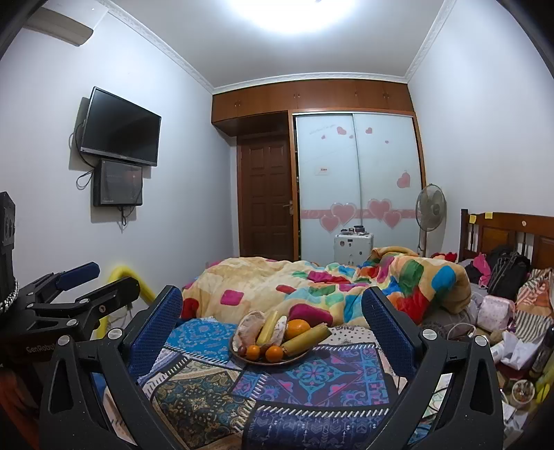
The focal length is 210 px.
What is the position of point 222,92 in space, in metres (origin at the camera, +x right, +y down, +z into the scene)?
(-0.644, -1.827, 2.375)

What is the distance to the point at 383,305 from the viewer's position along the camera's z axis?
93 mm

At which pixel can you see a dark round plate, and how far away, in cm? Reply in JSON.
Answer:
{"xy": [236, 356], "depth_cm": 38.8}

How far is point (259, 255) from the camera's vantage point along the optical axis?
10.233 feet

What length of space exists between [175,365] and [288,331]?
263 millimetres

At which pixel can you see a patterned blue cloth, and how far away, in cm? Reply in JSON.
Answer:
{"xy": [312, 380], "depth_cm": 32.1}

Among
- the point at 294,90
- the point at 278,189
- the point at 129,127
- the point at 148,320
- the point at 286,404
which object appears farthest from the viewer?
the point at 278,189

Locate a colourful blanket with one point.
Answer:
(329, 284)

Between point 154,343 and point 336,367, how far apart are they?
1.314 ft

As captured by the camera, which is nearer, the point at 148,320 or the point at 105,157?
the point at 148,320

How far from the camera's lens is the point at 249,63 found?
187.3 cm

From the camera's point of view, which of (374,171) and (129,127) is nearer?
(129,127)

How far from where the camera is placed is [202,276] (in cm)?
101.1

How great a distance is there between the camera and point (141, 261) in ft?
4.630

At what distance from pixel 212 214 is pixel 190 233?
0.530 meters

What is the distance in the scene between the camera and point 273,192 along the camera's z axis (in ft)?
9.848

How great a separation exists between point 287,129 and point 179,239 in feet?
6.727

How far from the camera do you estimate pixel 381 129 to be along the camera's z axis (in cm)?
201.3

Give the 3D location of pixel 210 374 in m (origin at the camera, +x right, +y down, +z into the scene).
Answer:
(-0.120, 0.288, 0.344)

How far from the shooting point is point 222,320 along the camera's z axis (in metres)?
0.769
